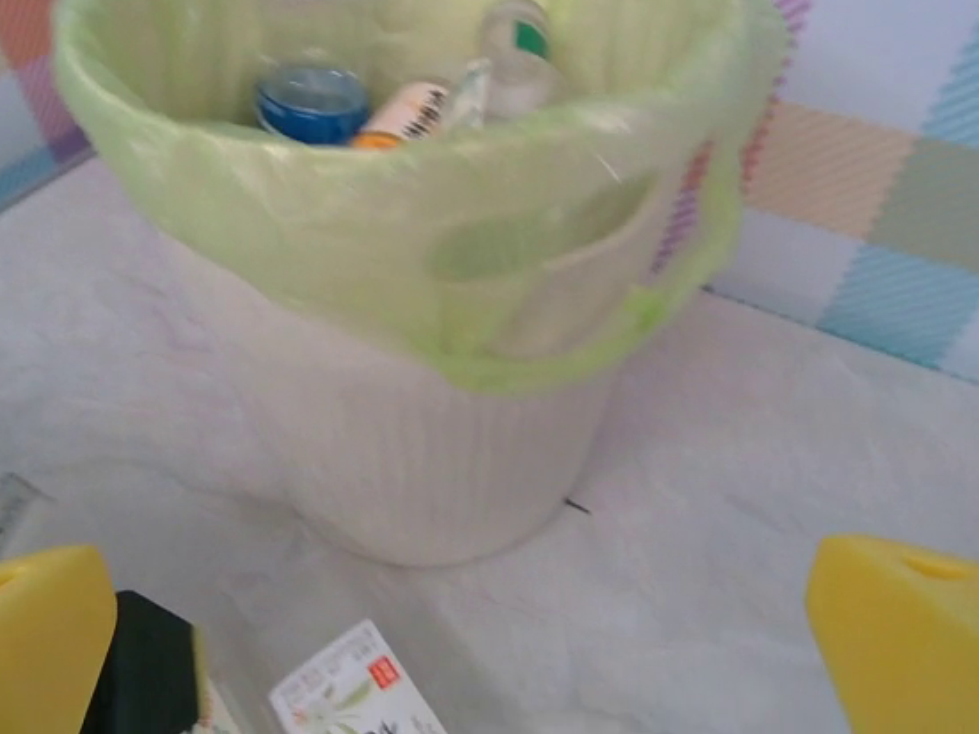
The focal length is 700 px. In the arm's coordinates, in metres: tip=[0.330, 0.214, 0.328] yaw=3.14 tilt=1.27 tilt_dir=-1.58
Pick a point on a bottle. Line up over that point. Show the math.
Bottle: pixel (526, 80)
Going straight down, the gripper lands: below the image
Error right in the image ~ 0.039 m
Error up in the image ~ 0.273 m
Image right, in the arm's axes = (cos(yaw), sin(yaw)) = (cos(3.14), sin(3.14)) = (-1.000, 0.002)
Image up, in the arm's axes = (-sin(yaw), cos(yaw)) = (-0.002, -1.000)
Move = error right * image right + error up * image up = 0.039 * (-1.000, 0.002) + 0.273 * (-0.002, -1.000) = (-0.040, -0.273) m
Target = tip + move = (0.330, 0.214) + (-0.040, -0.273) = (0.290, -0.059) m
Length of the move = sqrt((-0.040)**2 + (-0.273)**2) = 0.276 m
Lined up before moving (within 0.02 m)? 0.276 >= 0.02, so no
